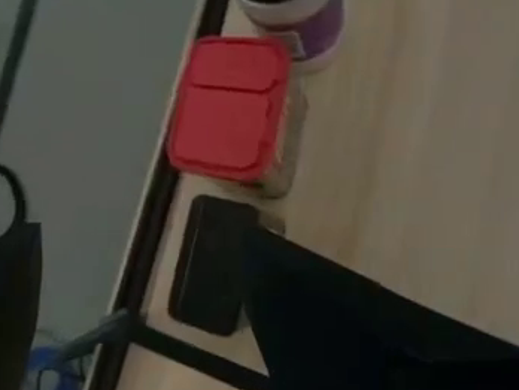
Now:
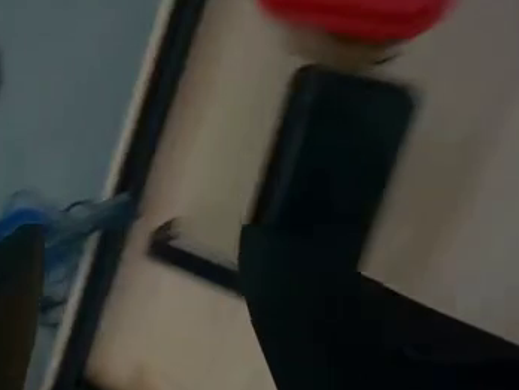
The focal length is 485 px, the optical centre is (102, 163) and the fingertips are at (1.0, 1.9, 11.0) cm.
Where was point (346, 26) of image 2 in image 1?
[219, 174]
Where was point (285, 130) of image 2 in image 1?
[186, 240]
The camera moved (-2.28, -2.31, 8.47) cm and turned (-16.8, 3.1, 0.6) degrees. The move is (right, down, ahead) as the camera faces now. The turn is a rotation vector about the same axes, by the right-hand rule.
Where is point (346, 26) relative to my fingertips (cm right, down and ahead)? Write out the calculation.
Match in image 1: (219, 174)
Lens distortion: small
Without the rotation = (219, 174) rotated by (16.8, -3.1, -0.6) degrees = (195, 28)
Parallax in x = 195 - 346 = -151 px
Pixels from centre = 195 - 102 = 93 px
Depth = (focal length * move right - pixels from centre * move ahead) / parallax = (485 * (-2.28) - 93 * 8.47) / (-151) = (-1105.8 - 787.71) / (-151) = -1893.51 / (-151) = 12.5 cm
Right of the camera = (x - centre x) * depth / focal length = (346 - 102) * 12.5 / 485 = 6.3 cm
Down from the camera = (y - centre y) * depth / focal length = (26 - 163) * 12.5 / 485 = -3.5 cm
From the fingertips = (right, down, depth) - fingertips = (6.3, -3.5, 12.5) - (1.0, 1.9, 11.0) = (5.3, -5.4, 1.5) cm
Would closing now pinch that exact spot? no
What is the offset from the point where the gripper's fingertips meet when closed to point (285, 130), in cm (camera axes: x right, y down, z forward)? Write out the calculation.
Match in image 1: (186, 240)
Lens distortion: small
Without the rotation = (186, 240) rotated by (16.8, -3.1, -0.6) degrees = (159, 96)
Parallax in x = 159 - 285 = -126 px
Pixels from centre = 159 - 102 = 57 px
Depth = (focal length * move right - pixels from centre * move ahead) / parallax = (485 * (-2.28) - 57 * 8.47) / (-126) = (-1105.8 - 482.79) / (-126) = -1588.59 / (-126) = 12.6 cm
Right of the camera = (x - centre x) * depth / focal length = (285 - 102) * 12.6 / 485 = 4.8 cm
Down from the camera = (y - centre y) * depth / focal length = (130 - 163) * 12.6 / 485 = -0.9 cm
From the fingertips = (right, down, depth) - fingertips = (4.8, -0.9, 12.6) - (1.0, 1.9, 11.0) = (3.8, -2.8, 1.6) cm
Would closing now pinch that exact spot? no
